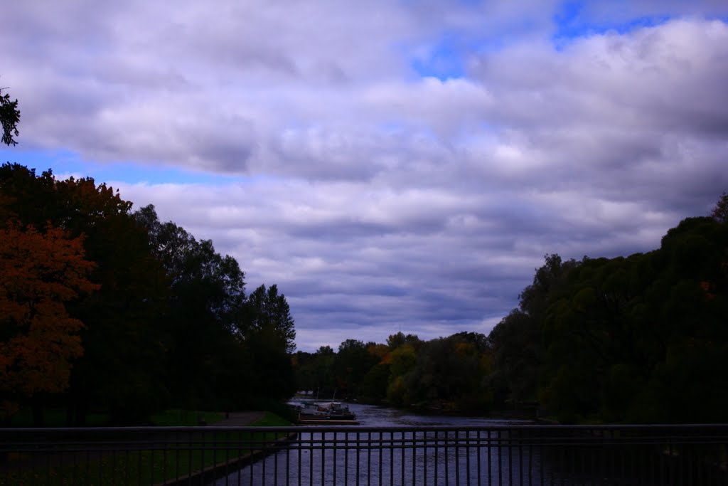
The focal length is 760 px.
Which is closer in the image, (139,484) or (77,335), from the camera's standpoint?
(139,484)

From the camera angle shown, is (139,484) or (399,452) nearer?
(139,484)

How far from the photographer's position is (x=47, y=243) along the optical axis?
917 inches

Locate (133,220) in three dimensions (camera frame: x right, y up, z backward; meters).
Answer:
(-11.63, 1.15, -38.50)

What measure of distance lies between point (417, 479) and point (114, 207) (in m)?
25.6

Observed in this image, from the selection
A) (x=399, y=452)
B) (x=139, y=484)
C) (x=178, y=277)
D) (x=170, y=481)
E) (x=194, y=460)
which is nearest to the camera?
(x=139, y=484)

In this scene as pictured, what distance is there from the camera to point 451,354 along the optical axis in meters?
78.4

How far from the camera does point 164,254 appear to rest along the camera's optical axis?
63.0 m

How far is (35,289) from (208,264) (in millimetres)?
45241

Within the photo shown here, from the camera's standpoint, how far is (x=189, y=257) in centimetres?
6288

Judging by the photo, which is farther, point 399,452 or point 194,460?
point 194,460

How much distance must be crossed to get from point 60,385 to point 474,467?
1378cm

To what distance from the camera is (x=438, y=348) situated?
78750 mm

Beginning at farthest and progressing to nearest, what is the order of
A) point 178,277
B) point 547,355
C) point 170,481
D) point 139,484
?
point 178,277 > point 547,355 > point 170,481 > point 139,484

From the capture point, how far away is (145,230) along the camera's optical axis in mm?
39562

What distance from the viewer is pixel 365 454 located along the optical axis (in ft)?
67.7

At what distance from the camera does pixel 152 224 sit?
63.3 metres

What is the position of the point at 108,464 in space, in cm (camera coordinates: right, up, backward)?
(-629, -544, -1880)

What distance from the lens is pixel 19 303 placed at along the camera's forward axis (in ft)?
75.1

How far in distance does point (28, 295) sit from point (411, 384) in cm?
6060

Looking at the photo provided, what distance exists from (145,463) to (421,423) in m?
34.7

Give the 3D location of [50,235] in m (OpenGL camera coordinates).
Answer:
(-10.06, 0.25, -24.48)

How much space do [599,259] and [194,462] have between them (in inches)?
890
